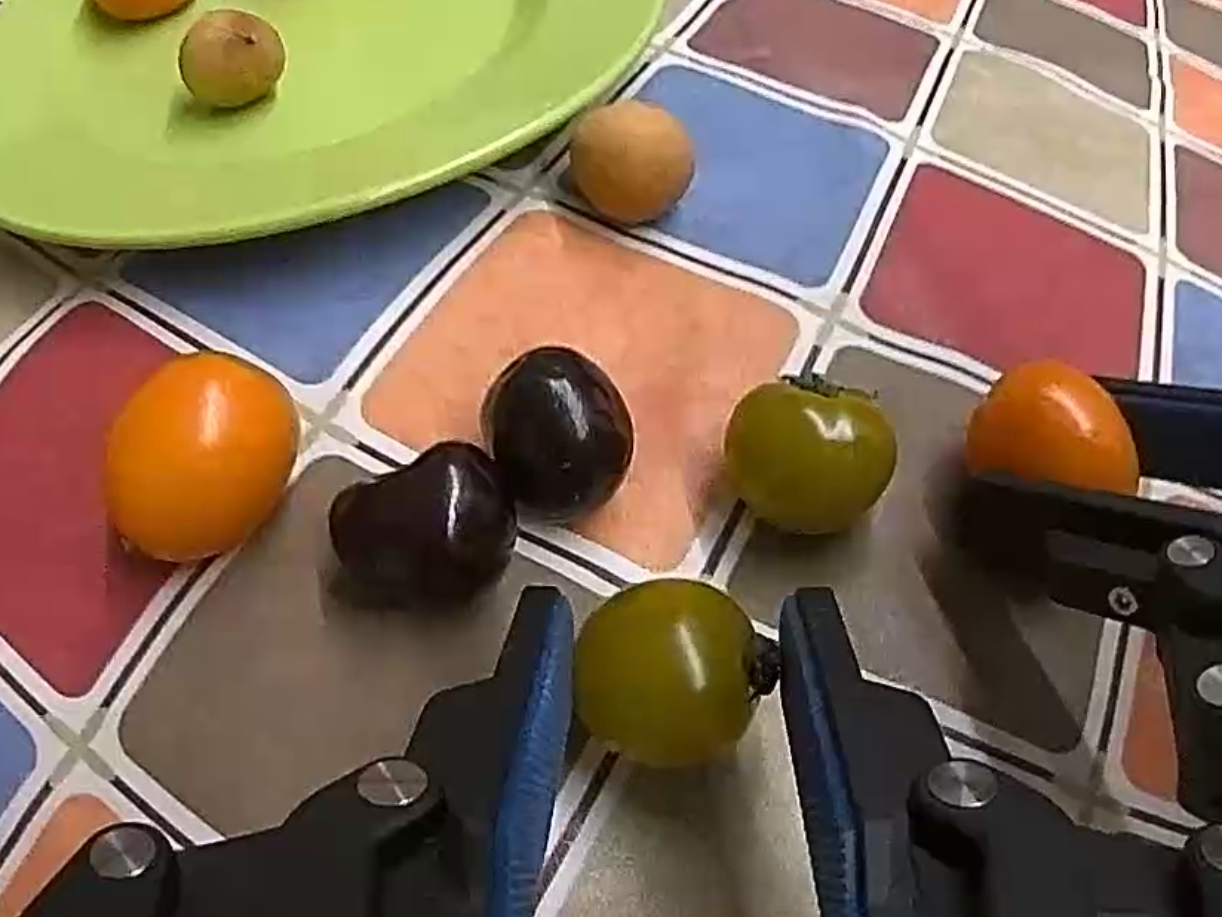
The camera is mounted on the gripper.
required jaw opening for the tan fruit @ (631, 153) ... 0.026 m
viewer distance to the tan fruit @ (631, 153) ... 0.184 m
camera depth of the green plate ... 0.248 m
